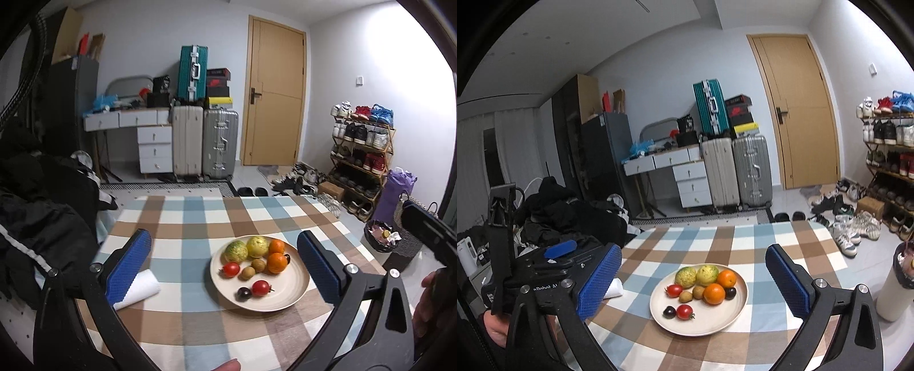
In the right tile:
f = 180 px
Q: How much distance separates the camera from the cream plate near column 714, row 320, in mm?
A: Close to 261 millimetres.
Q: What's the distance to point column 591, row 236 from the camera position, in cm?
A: Estimated at 64.8 centimetres.
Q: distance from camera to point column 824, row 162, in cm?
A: That's 180.8 centimetres.
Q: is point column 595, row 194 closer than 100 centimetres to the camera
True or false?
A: false
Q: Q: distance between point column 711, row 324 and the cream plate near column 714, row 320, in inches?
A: ~0.4 inches
